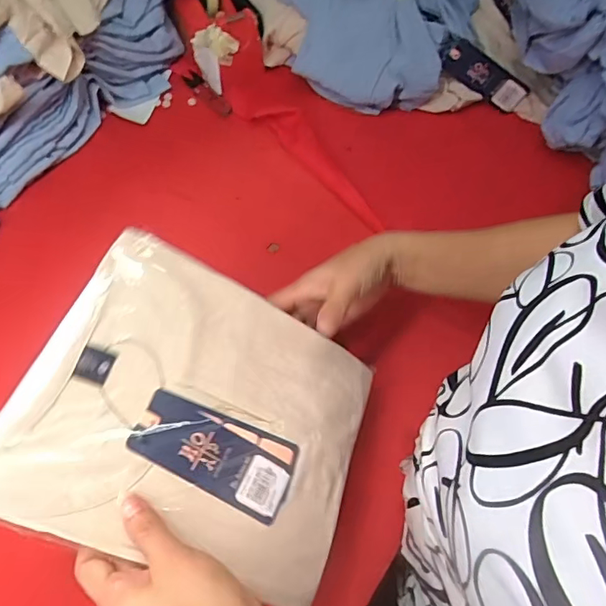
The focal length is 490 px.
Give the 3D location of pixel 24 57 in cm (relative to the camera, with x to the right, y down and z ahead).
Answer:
(-29.4, -25.9, 52.0)

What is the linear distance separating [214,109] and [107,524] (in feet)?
1.776

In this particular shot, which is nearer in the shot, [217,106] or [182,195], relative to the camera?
[182,195]

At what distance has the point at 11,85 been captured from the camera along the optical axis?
52.5 centimetres

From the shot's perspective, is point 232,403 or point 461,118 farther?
point 461,118

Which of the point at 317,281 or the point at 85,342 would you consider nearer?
the point at 85,342

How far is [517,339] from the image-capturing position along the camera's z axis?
295 millimetres

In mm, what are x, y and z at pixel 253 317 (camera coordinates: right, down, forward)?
(-40, 12, 406)

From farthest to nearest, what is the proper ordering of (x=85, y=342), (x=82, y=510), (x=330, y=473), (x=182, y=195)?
(x=182, y=195) → (x=330, y=473) → (x=85, y=342) → (x=82, y=510)

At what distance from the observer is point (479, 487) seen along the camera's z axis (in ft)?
0.856

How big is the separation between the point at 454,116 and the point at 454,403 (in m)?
0.459

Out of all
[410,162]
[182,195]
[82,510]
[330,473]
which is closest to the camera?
[82,510]

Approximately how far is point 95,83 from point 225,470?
528mm

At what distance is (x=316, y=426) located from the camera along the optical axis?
1.308 feet

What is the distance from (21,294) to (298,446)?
0.381 meters

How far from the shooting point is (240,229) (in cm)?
60.6

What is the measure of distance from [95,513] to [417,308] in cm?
37.1

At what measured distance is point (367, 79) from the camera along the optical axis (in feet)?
2.083

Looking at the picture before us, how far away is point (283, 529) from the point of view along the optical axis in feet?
1.191

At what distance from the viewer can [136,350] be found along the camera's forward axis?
356mm

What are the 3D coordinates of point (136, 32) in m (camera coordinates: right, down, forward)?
(-0.213, -0.345, 0.629)

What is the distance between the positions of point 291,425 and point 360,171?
376 mm

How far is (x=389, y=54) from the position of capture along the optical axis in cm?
62.1
